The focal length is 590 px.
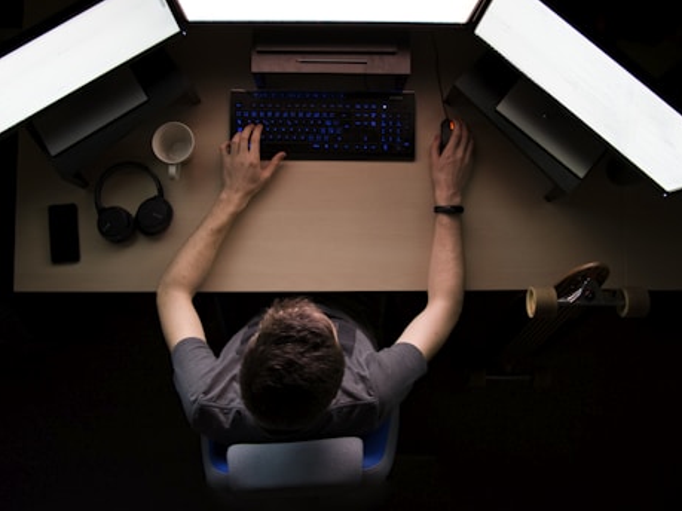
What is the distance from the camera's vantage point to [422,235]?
4.44 ft

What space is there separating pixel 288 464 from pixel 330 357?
8.1 inches

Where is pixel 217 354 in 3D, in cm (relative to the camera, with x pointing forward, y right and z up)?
(194, -40, -32)

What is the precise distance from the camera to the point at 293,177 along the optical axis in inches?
53.8

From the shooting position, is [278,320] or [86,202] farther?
[86,202]

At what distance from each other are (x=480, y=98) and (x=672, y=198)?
0.51m

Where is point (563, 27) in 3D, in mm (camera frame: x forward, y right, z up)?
(1084, 410, 420)

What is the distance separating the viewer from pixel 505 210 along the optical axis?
137 cm

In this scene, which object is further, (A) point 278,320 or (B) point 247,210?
(B) point 247,210

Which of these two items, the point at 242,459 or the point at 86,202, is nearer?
the point at 242,459

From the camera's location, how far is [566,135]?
1.29 meters

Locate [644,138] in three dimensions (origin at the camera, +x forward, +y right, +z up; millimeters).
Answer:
(1159, 590, 228)

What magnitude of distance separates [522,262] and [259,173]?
2.06 ft

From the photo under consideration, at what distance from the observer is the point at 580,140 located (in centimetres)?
129

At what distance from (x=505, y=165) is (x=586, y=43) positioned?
1.17 feet

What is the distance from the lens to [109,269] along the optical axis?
133 cm

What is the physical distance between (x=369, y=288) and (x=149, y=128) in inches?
25.0

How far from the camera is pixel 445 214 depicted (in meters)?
1.32

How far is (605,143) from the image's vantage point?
1212 millimetres

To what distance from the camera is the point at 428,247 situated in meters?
1.35

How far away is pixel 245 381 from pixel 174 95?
0.68 metres
